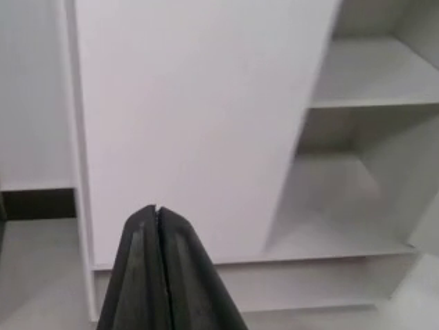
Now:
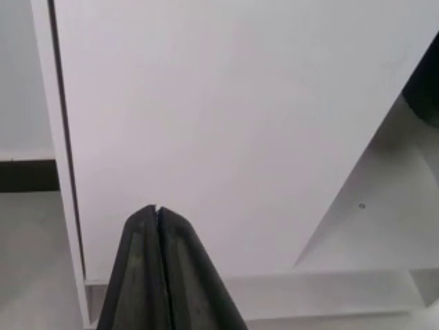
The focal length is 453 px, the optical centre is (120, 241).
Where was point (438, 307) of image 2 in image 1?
[398, 298]
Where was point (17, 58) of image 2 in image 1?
[38, 102]
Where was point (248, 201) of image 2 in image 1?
[218, 186]
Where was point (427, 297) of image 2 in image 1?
[386, 288]
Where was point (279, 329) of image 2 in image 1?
[261, 321]
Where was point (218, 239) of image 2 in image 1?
[198, 222]
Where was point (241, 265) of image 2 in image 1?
[221, 250]
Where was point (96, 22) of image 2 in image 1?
[101, 42]
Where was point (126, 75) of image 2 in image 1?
[122, 80]
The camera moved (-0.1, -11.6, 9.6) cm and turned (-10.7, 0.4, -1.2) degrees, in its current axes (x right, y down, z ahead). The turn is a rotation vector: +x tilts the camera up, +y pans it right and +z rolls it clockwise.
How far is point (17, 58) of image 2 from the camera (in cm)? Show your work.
In image 1: (38, 102)
Lens distortion: small
With the camera's turn undone = (38, 102) rotated by (10.7, -0.4, 1.2) degrees = (32, 0)
Parallax in y = 0 - 58 = -58 px
Pixels from centre = 0 - 241 = -241 px
Depth = (focal length · move down - pixels from centre · move ahead) / parallax = (453 · (-11.6) - (-241) · 9.6) / (-58) = (-5254.8 - (-2313.6)) / (-58) = -2941.2 / (-58) = 50.7 cm
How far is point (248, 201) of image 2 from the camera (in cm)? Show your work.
In image 1: (218, 186)
Lens distortion: small
With the camera's turn undone = (218, 186) rotated by (10.7, -0.4, 1.2) degrees = (221, 99)
Parallax in y = 99 - 201 = -102 px
Pixels from centre = 99 - 241 = -142 px
Depth = (focal length · move down - pixels from centre · move ahead) / parallax = (453 · (-11.6) - (-142) · 9.6) / (-102) = (-5254.8 - (-1363.2)) / (-102) = -3891.6 / (-102) = 38.2 cm
